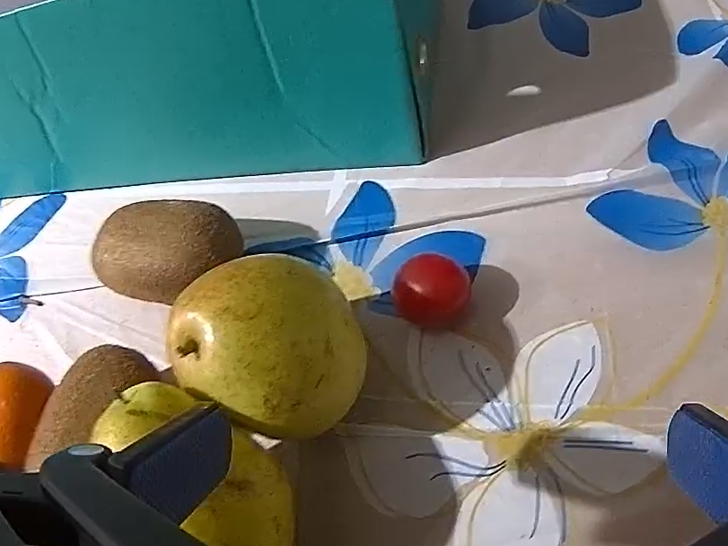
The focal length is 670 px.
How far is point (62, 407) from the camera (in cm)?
19.3
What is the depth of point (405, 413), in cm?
22.2
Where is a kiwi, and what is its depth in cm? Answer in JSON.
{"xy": [151, 247], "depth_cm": 23.4}
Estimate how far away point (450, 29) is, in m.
0.36
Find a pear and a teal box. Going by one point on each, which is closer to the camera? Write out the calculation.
Pear: at (266, 336), depth ≈ 17.7 cm
Teal box: at (221, 4), depth ≈ 22.4 cm
Comparison: 17.7 < 22.4
Closer to the camera: pear
